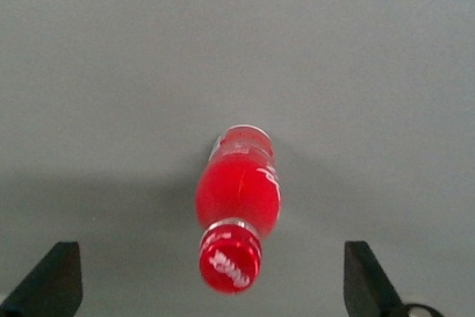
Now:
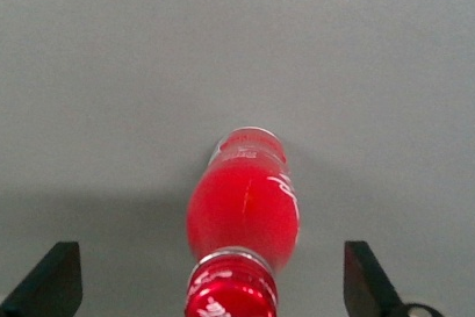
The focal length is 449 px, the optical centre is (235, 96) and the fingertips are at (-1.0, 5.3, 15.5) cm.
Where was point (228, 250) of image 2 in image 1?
[228, 220]
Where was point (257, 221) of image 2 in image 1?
[249, 201]
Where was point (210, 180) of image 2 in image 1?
[214, 170]
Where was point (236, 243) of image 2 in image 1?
[234, 215]
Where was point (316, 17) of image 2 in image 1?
[301, 35]
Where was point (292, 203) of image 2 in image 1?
[275, 189]
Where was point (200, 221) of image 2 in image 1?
[207, 198]
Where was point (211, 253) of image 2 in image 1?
[216, 222]
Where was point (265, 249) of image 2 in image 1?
[254, 220]
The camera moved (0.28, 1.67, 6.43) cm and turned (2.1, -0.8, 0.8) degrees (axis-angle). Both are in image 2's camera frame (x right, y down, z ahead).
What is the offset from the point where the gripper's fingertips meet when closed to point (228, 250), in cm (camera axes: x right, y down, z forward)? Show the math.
Match in image 1: (228, 220)
Lens distortion: small
Without the rotation = (228, 220) rotated by (-2.1, 0.8, -0.8) degrees = (236, 238)
Disparity in y = 238 - 250 = -12 px
Pixels from centre = 238 - 96 = 142 px
Depth = (focal length × move down - pixels from centre × move ahead) / disparity = (449 × 1.67 - 142 × 6.43) / (-12) = (749.83 - 913.06) / (-12) = -163.23 / (-12) = 13.6 cm
Right of the camera = (x - centre x) × depth / focal length = (228 - 235) × 13.6 / 449 = -0.2 cm
Down from the camera = (y - centre y) × depth / focal length = (250 - 96) × 13.6 / 449 = 4.7 cm
Offset = (right, down, depth) - fingertips = (-0.2, 4.7, 13.6) - (-1.0, 5.3, 15.5) = (0.8, -0.6, -1.9) cm
Between the fingers? yes
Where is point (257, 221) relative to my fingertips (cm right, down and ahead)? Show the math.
Match in image 1: (249, 201)
Lens distortion: small
Without the rotation = (249, 201) rotated by (-2.1, 0.8, -0.8) degrees = (257, 218)
Disparity in y = 218 - 221 = -3 px, too small to triangulate
Depth ≈ 16.9 cm
Right of the camera = (x - centre x) × depth / focal length = (257 - 235) × 16.9 / 449 = 0.8 cm
Down from the camera = (y - centre y) × depth / focal length = (221 - 96) × 16.9 / 449 = 4.7 cm
Offset = (right, down, depth) - fingertips = (0.8, 4.7, 16.9) - (-1.0, 5.3, 15.5) = (1.8, -0.6, 1.4) cm
Between the fingers? maybe
